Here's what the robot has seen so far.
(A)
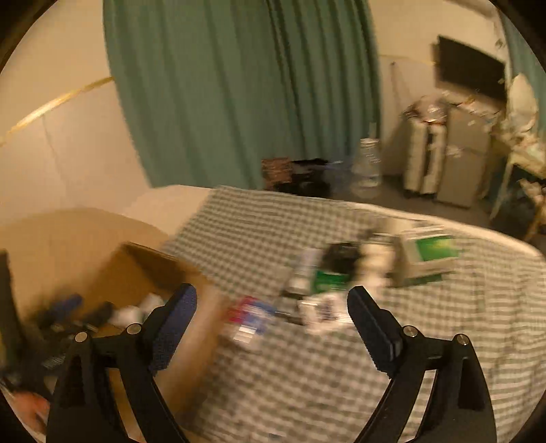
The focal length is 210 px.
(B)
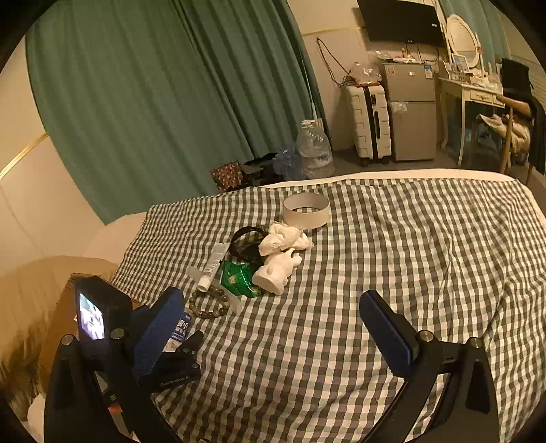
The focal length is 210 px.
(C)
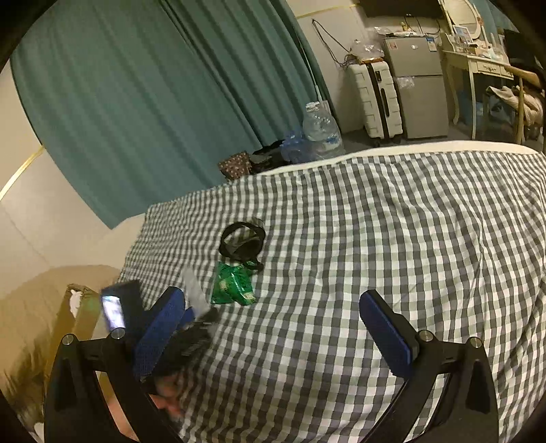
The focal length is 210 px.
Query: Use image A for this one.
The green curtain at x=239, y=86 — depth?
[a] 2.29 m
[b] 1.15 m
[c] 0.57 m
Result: b
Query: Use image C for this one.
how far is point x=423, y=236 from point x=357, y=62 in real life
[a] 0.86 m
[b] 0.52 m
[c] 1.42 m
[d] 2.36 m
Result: c
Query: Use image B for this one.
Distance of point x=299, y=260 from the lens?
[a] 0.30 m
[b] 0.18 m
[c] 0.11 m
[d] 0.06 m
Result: a
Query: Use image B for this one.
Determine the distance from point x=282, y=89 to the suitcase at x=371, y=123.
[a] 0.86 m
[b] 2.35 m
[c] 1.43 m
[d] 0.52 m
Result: a
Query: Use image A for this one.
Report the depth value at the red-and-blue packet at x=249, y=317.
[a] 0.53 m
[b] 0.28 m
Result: b
